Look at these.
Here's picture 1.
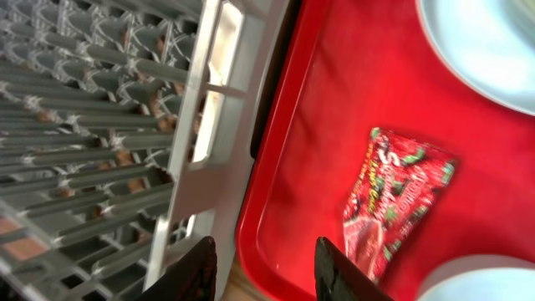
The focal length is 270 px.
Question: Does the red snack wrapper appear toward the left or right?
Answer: right

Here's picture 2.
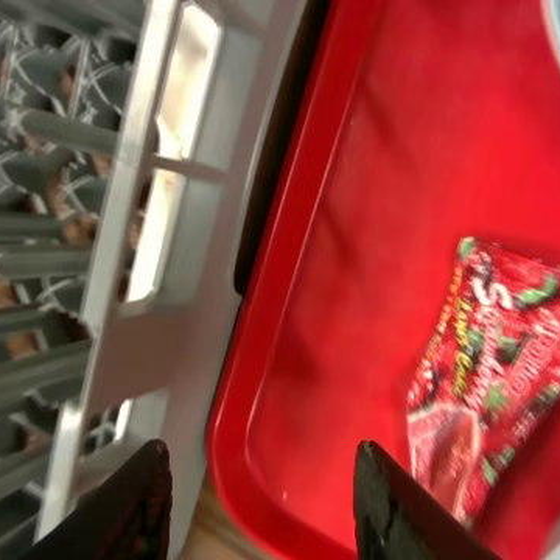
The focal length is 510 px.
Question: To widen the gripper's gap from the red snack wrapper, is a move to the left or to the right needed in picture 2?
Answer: left

